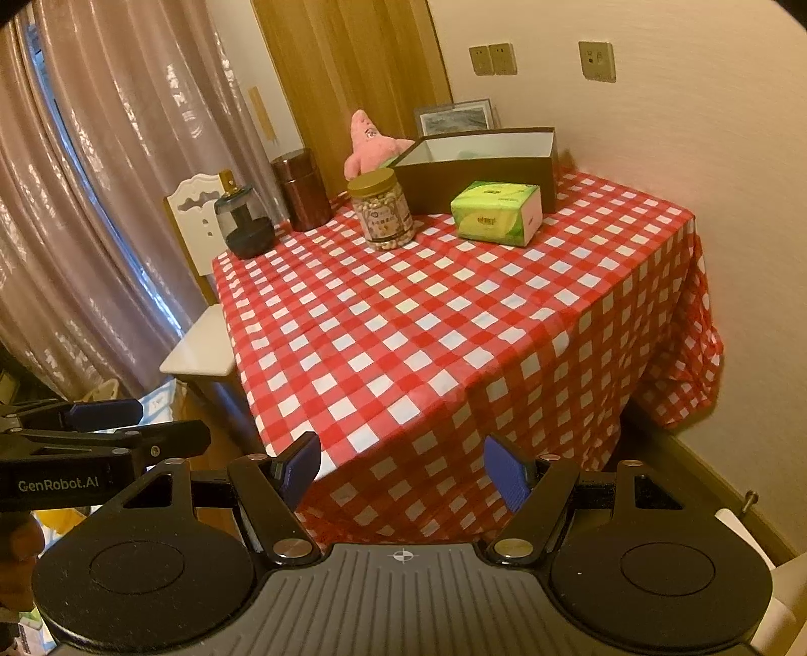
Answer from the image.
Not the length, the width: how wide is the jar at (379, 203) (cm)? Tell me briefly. Edge to edge, the jar at (379, 203) spans 9.4 cm.
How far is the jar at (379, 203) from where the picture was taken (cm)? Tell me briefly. The depth of the jar at (379, 203) is 64.6 cm.
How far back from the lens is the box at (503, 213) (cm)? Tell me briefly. Looking through the camera, the box at (503, 213) is about 56.6 cm away.
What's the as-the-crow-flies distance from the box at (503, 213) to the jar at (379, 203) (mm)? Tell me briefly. From the box at (503, 213) to the jar at (379, 203) it is 223 mm.
